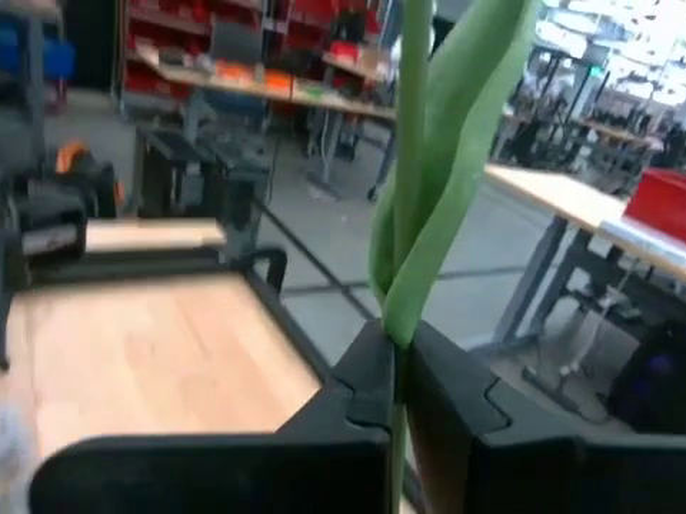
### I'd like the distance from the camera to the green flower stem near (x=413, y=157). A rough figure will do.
About 9 centimetres from the camera.

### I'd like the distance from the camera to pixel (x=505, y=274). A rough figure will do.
About 329 centimetres from the camera.

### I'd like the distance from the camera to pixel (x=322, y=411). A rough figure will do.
About 6 centimetres from the camera.

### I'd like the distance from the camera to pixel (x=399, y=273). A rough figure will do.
About 9 centimetres from the camera.

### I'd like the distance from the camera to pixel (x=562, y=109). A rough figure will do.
About 515 centimetres from the camera.

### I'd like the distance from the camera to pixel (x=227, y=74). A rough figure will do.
About 293 centimetres from the camera.

